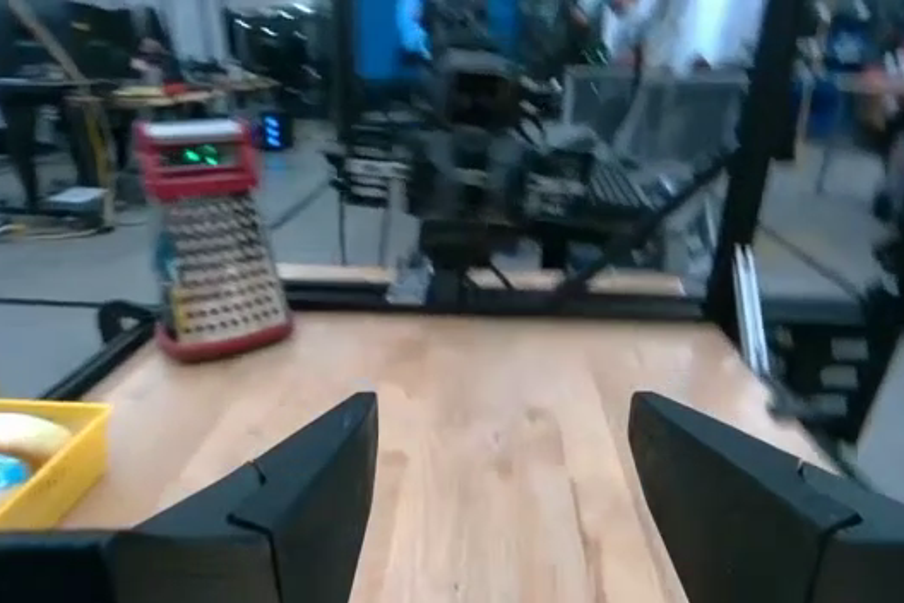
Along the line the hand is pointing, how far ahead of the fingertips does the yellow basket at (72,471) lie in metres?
0.248 meters

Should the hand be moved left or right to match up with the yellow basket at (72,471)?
Left

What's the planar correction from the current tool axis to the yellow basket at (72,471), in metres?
Left 0.294 meters; down 0.196 meters

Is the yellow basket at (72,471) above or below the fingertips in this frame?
Below

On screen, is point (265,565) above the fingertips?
No

